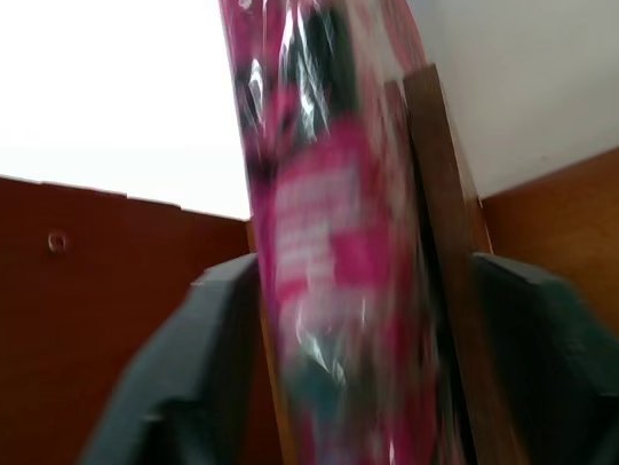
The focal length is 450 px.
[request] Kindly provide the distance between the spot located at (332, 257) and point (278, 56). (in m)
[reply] about 0.039 meters
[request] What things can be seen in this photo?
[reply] A shiny plastic package, brown wooden panels, a pale wall, dark gripper fingers
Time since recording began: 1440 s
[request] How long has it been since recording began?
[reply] It has been 1440 seconds since recording began.
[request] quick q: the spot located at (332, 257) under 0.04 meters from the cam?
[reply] no
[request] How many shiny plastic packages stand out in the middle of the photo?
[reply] One
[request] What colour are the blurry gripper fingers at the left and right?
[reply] Dark grey or black
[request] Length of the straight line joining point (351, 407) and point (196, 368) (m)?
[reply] about 0.026 meters
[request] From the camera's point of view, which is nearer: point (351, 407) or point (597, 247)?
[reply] point (351, 407)
